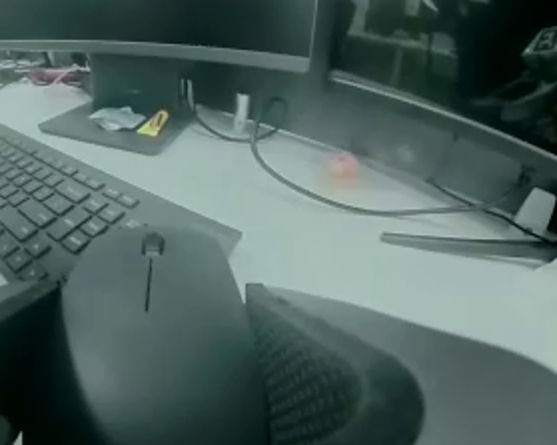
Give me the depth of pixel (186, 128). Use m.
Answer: 0.44
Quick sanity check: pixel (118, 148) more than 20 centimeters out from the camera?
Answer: Yes
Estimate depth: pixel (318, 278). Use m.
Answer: 0.26
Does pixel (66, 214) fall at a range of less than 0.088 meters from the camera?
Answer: No
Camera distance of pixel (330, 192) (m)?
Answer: 0.36
